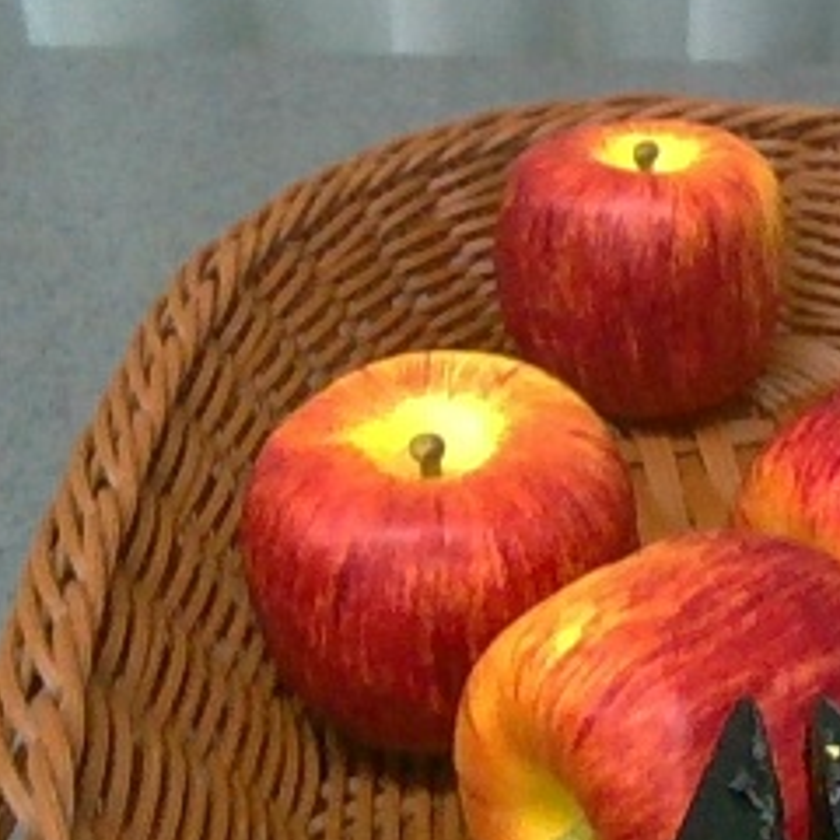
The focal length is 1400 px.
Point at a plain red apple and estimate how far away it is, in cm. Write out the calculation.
Location: (439, 491)
Edges: (281, 674), (555, 379)
Span in the image = √((555 - 281)² + (674 - 379)²) = 403 px
Real span ≈ 7.0 cm
Distance = focal length · real span / span in the image = 1400 · 7.0 / 403 = 24.3 cm
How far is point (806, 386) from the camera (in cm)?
36.5
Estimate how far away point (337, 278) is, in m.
0.343
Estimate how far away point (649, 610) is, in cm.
19.6
